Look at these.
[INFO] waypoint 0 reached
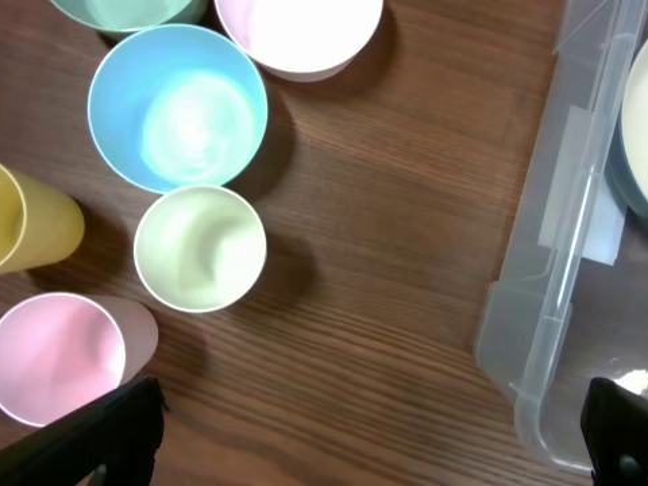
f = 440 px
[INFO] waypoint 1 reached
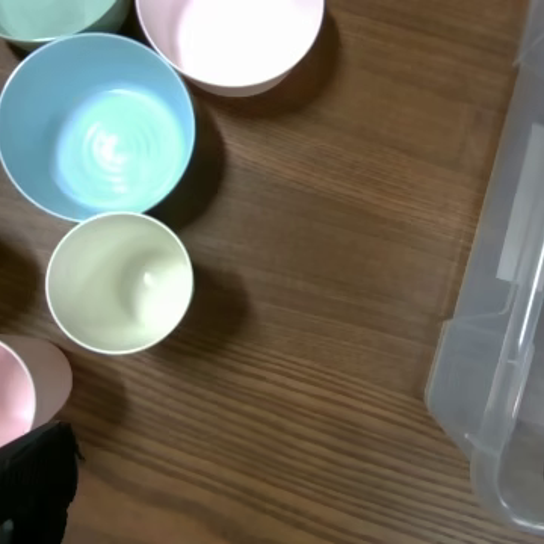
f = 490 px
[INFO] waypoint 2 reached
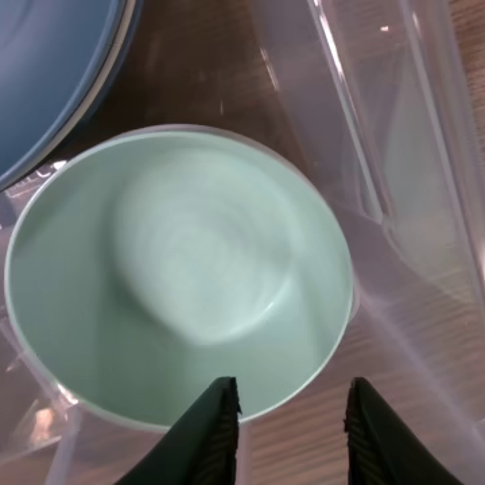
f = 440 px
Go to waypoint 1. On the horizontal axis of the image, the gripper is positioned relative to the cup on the right.
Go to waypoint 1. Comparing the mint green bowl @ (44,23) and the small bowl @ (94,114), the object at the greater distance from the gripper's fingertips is the mint green bowl.
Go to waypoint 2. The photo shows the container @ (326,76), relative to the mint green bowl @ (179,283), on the right.
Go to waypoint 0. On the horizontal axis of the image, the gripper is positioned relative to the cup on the right.
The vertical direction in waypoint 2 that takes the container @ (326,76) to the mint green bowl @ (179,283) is down.
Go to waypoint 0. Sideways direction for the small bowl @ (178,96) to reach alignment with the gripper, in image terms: right.
